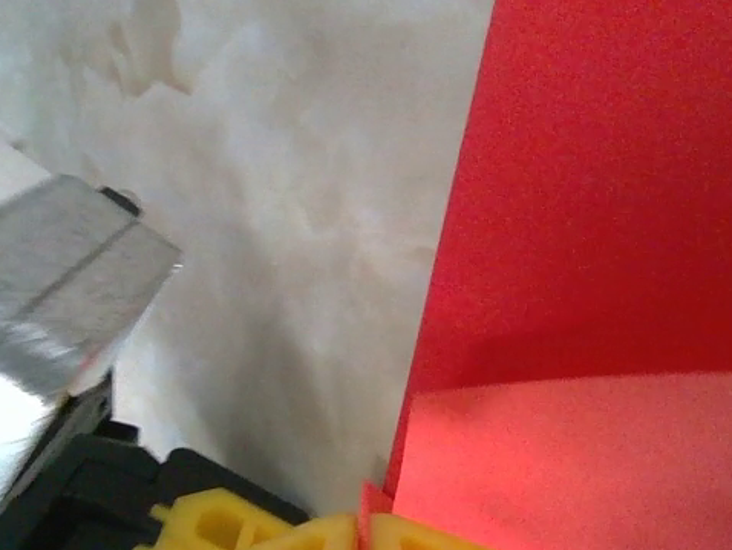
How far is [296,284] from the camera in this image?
0.454 ft

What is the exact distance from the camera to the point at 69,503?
0.117 m

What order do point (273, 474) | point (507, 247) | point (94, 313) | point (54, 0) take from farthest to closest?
point (54, 0)
point (273, 474)
point (507, 247)
point (94, 313)

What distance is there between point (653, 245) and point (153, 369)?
162 millimetres

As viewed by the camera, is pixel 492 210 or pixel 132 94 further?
pixel 132 94

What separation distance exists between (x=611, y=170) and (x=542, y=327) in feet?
0.086

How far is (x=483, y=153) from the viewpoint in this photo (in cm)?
10.0

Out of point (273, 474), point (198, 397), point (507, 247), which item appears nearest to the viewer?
point (507, 247)

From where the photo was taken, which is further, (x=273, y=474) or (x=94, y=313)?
(x=273, y=474)

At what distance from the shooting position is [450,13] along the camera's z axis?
10.0 cm

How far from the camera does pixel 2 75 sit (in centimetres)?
24.6

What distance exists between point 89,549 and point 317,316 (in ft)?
0.214

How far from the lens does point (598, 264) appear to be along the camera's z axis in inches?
3.51

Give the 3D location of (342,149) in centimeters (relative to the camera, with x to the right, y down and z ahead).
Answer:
(-0.5, -2.5, 12.2)

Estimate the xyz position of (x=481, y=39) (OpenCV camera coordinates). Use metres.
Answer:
(0.018, -0.037, 0.097)

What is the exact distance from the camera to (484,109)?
0.323ft

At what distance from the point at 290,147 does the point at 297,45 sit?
0.021 metres

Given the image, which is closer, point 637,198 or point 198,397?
point 637,198

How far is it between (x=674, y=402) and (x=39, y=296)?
0.086 m

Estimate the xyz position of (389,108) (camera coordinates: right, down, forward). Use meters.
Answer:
(0.004, -0.030, 0.112)

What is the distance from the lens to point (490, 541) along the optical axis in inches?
4.35

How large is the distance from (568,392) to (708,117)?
44mm

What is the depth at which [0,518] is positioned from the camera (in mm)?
108
